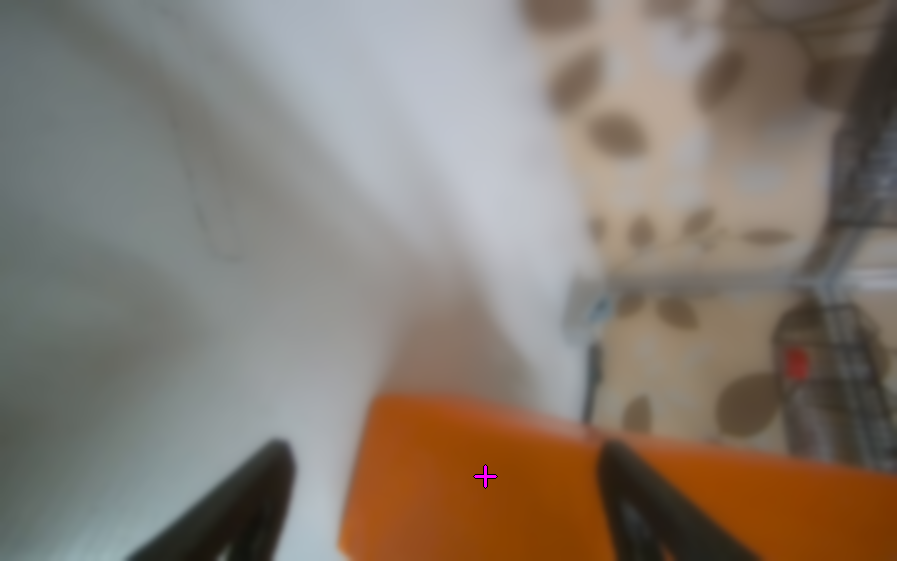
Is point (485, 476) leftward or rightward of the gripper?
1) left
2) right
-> 2
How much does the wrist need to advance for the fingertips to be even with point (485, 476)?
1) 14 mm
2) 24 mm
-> 2
